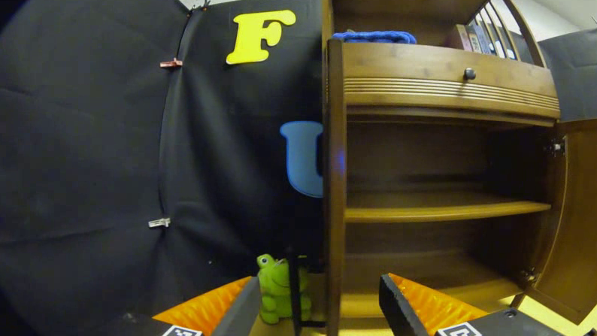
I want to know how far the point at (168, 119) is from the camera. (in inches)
33.9

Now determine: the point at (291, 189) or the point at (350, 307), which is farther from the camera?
point at (291, 189)

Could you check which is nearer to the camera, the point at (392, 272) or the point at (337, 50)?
point at (337, 50)

